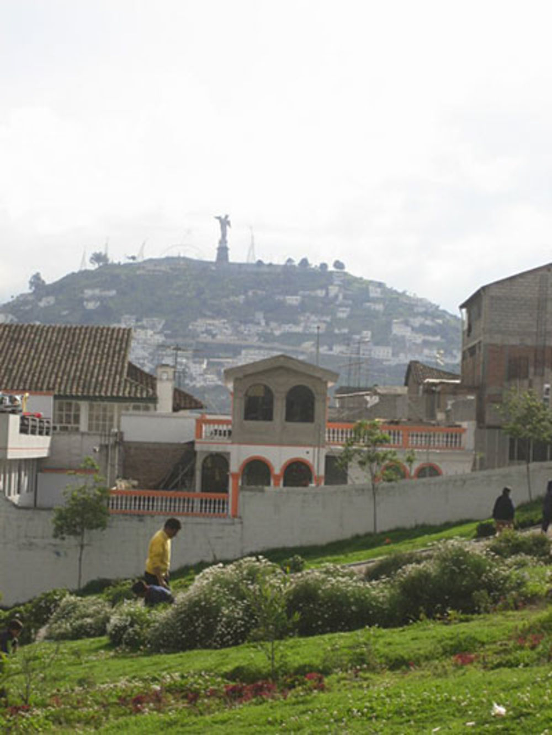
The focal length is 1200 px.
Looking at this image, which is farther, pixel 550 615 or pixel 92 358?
pixel 92 358

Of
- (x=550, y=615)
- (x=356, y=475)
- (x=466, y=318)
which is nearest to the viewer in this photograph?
(x=550, y=615)

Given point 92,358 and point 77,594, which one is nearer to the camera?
point 77,594

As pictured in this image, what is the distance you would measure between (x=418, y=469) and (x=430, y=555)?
67.6ft

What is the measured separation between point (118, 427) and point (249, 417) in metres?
6.30

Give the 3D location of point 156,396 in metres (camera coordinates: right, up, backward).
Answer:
(-5.02, -1.21, -50.41)

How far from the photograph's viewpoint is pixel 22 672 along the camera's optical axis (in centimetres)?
1653

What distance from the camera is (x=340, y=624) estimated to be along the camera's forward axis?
20.7 metres

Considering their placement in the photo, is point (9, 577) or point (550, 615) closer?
point (550, 615)

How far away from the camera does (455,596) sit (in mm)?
20969

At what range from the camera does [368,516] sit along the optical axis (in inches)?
1518

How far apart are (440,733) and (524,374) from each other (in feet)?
129

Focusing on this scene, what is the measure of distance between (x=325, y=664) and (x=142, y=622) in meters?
6.44

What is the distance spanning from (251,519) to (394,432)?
892 centimetres

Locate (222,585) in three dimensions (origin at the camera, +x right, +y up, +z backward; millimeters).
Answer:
(-974, -3957, -21703)

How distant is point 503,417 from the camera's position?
47.9 m

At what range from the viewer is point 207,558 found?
38062 millimetres

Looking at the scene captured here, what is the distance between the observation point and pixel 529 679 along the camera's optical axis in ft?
45.3

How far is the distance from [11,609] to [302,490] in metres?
9.88

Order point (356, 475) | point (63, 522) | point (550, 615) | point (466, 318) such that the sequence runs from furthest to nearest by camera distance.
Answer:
1. point (466, 318)
2. point (356, 475)
3. point (63, 522)
4. point (550, 615)

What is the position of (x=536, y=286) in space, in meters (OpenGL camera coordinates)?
(11.03, 3.43, -50.72)

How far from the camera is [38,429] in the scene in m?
44.6

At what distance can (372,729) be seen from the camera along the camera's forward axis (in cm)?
1284
